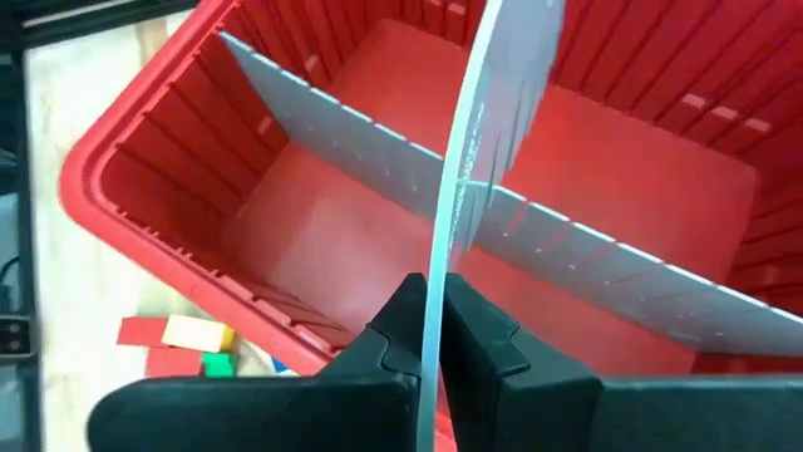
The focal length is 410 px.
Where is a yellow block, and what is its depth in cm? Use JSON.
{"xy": [193, 333], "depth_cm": 43.7}
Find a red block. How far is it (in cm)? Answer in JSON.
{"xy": [141, 328], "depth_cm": 44.8}
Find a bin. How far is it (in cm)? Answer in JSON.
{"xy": [659, 155], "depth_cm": 47.9}
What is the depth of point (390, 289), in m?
0.463
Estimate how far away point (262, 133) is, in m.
0.463
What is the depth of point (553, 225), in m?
0.292
